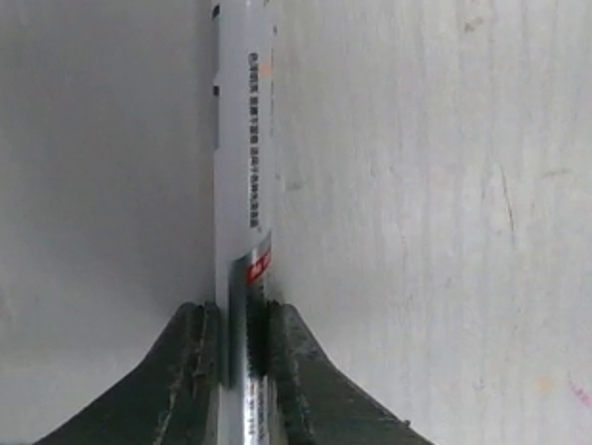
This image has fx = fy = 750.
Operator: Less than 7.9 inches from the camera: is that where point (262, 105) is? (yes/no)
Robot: yes
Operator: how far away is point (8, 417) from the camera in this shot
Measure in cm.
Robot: 15.9 centimetres
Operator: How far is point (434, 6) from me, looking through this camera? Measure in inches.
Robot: 5.0 inches
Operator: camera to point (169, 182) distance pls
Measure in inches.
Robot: 5.4 inches
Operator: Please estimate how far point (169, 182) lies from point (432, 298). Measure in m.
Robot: 0.057 metres
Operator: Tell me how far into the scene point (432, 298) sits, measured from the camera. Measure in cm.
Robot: 15.1 centimetres
